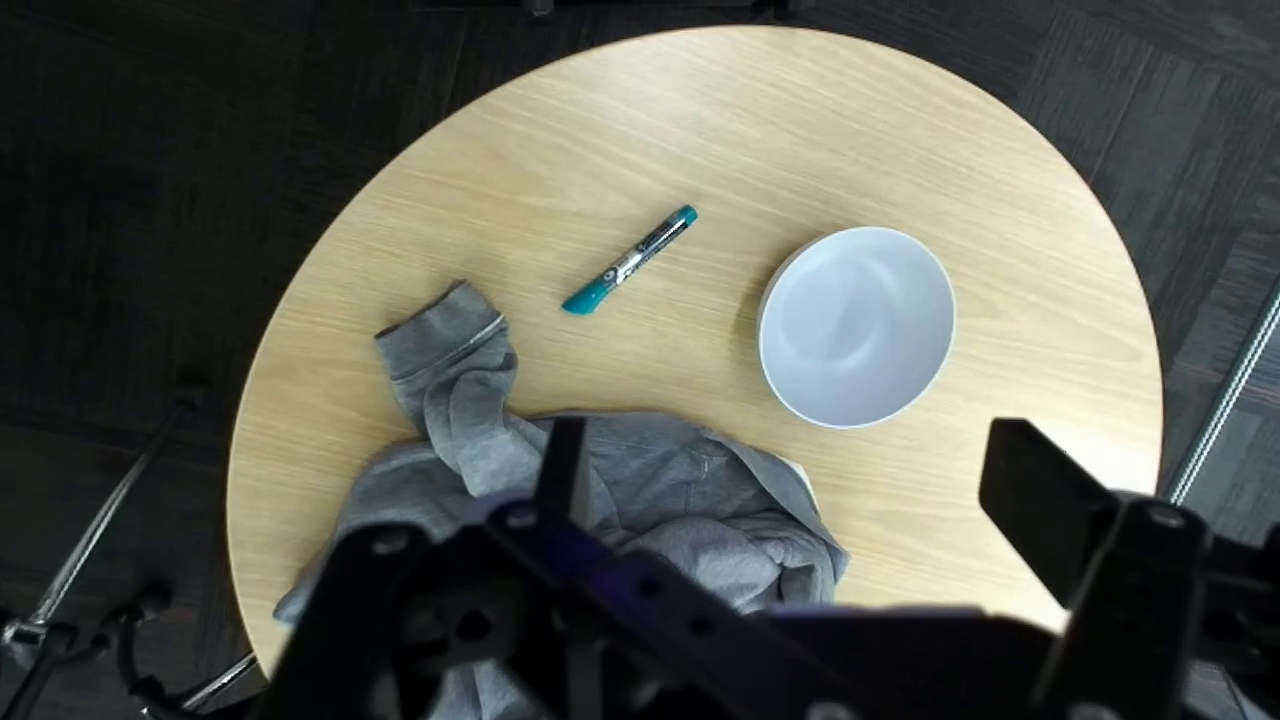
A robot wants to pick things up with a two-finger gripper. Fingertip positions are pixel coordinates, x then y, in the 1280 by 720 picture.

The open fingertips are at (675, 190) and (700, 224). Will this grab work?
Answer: No

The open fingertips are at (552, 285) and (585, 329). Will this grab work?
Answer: No

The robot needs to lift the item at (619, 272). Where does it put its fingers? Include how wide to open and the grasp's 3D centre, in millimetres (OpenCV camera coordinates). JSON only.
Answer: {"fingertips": [[615, 243], [643, 275]], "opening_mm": 36, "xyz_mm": [-13, -86, 607]}

